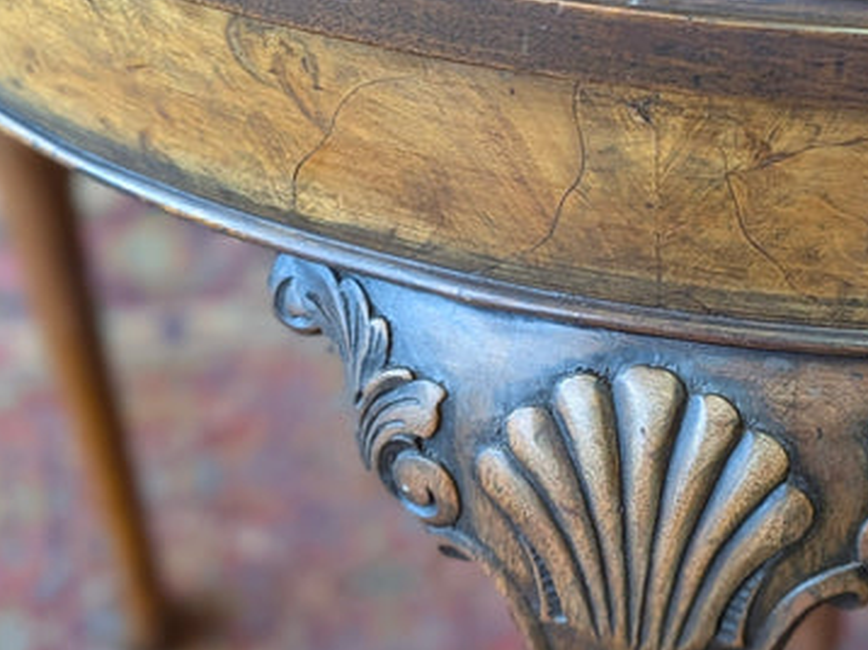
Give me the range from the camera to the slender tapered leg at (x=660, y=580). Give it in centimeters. about 61.3 centimeters
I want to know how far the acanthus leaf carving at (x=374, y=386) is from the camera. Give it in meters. about 0.623 meters
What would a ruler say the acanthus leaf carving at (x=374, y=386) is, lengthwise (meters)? about 0.065 meters
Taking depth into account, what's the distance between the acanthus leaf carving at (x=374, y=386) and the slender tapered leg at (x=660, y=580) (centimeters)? about 7.3 centimeters
